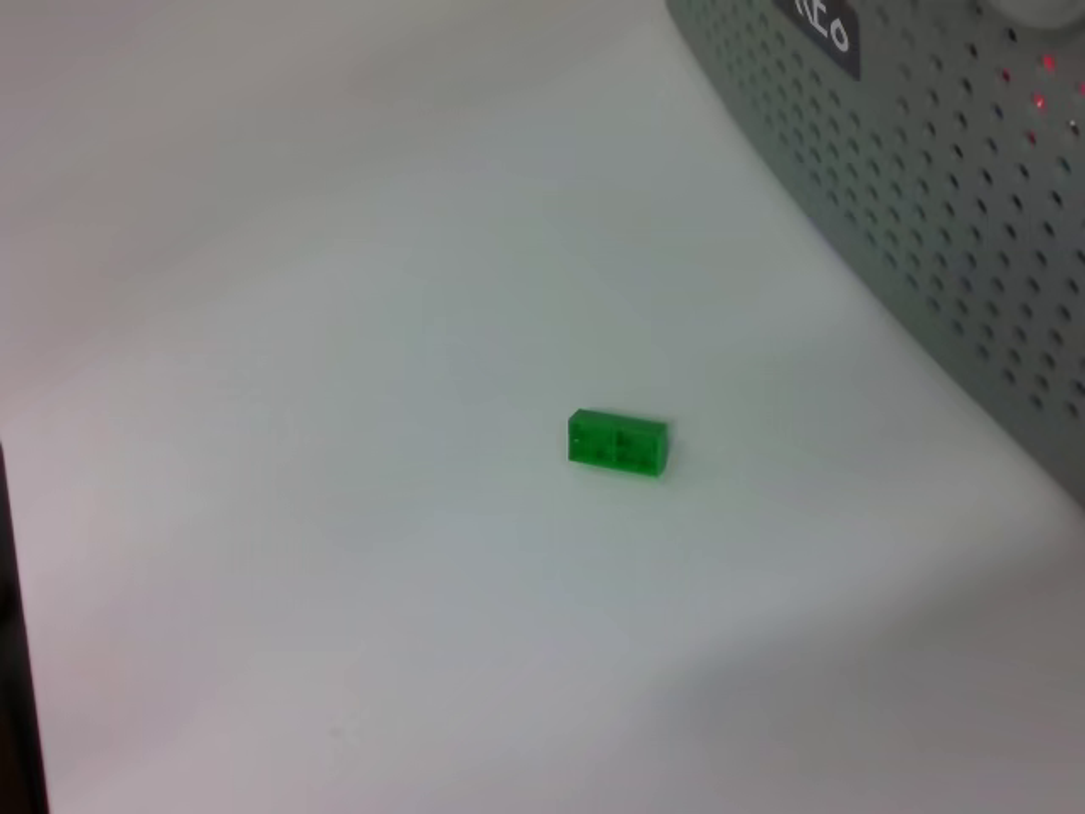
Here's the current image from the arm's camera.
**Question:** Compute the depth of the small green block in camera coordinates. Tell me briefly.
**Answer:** The estimated depth of the small green block from the camera is 334 millimetres.

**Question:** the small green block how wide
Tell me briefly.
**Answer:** A grasp on the small green block requires a jaw opening of about 17 millimetres.

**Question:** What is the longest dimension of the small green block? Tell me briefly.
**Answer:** Measured along its longest side, the small green block is about 34 millimetres.

